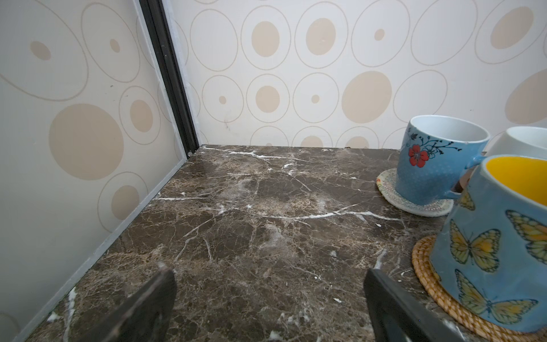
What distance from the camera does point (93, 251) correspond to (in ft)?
0.966

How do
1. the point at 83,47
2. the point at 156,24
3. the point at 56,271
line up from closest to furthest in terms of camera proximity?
the point at 56,271
the point at 83,47
the point at 156,24

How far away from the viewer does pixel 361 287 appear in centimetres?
20.2

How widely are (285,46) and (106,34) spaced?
0.310m

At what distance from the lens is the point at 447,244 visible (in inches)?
7.19

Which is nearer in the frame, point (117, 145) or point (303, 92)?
point (117, 145)

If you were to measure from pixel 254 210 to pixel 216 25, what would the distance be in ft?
1.183

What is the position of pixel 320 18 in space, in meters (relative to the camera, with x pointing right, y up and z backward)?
(0.095, 0.276, -0.368)

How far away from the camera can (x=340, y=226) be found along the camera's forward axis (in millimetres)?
266

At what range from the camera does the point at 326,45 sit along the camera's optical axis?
1.278 ft

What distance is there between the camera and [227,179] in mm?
366

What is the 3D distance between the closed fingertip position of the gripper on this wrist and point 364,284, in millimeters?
48

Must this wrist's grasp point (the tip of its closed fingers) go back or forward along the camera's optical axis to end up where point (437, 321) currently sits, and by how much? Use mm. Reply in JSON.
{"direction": "back", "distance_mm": 32}

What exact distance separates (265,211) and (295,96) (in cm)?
27.4

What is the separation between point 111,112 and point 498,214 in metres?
0.480

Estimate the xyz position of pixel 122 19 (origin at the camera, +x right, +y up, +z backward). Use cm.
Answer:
(-25.9, 24.7, -33.3)

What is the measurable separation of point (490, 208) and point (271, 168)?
29.8 centimetres

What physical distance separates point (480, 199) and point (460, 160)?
0.101 m

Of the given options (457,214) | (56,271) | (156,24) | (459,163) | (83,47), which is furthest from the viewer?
(156,24)

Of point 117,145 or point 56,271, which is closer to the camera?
point 56,271

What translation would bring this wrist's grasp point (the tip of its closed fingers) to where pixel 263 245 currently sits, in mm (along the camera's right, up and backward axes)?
(-9, -38, -154)

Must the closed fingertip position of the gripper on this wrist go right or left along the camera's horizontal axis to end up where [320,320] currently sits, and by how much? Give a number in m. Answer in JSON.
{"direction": "right", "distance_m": 0.048}

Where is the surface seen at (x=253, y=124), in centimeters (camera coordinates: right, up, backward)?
(-4.5, 11.3, -49.1)

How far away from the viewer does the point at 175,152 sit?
0.486m

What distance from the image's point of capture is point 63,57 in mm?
251

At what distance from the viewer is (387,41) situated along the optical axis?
1.233 ft

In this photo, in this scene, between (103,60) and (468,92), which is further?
(468,92)
